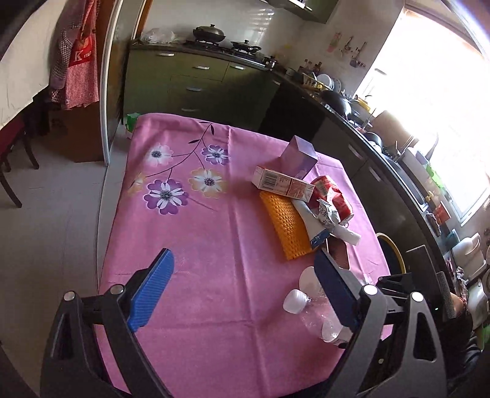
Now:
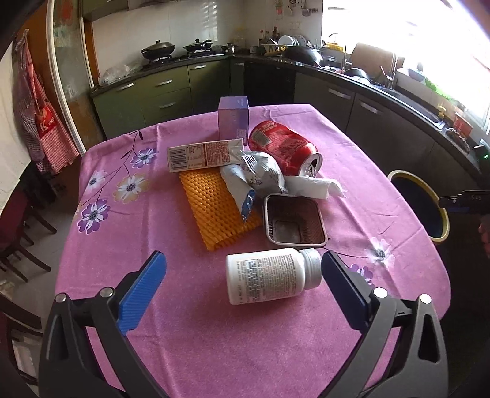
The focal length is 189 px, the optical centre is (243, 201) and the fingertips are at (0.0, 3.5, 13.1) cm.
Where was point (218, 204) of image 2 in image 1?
[296, 228]
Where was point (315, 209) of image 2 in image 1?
[345, 249]
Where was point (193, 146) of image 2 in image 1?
[284, 177]
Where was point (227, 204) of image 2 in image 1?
[301, 230]
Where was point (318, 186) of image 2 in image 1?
[353, 237]
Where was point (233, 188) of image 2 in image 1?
[309, 222]
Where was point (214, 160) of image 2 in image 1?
[292, 193]
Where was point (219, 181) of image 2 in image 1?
[293, 210]
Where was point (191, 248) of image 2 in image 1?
[273, 255]
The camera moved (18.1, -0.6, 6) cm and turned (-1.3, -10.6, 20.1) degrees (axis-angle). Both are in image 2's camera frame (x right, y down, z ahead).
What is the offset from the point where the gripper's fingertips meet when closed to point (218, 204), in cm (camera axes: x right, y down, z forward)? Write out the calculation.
Same point in image 1: (296, 228)
Lens distortion: small
With the camera's turn undone = (296, 228) rotated by (1.3, 10.6, -20.1) degrees = (341, 198)
Shift in x = 341 − 218 = 123 px
Pixels from centre = 341 − 243 = 98 px
Depth = (focal length × move right − pixels from centre × move ahead) ÷ shift = (189 × 18.1 − 98 × 6) ÷ 123 = (3420.9 − 588) ÷ 123 = 2832.9 ÷ 123 = 23.0 cm
Right of the camera = (x − centre x) × depth ÷ focal length = (218 − 243) × 23.0 ÷ 189 = -3.0 cm
Down from the camera = (y − centre y) × depth ÷ focal length = (204 − 201) × 23.0 ÷ 189 = 0.4 cm
From the fingertips = (right, down, depth) − fingertips = (-3.0, 0.4, 23.0) − (0.0, 3.5, 13.1) = (-3.0, -3.1, 9.9) cm
Is that point where the fingertips would close? no
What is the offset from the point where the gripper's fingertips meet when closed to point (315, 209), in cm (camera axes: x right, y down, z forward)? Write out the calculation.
Same point in image 1: (345, 249)
Lens distortion: too large to triangulate
Depth by eye ≈ 20.9 cm
Right of the camera ≈ 8.5 cm
Down from the camera ≈ 1.0 cm
From the fingertips = (right, down, depth) − fingertips = (8.5, 1.0, 20.9) − (0.0, 3.5, 13.1) = (8.5, -2.5, 7.8) cm
Is that point where the fingertips would close? no
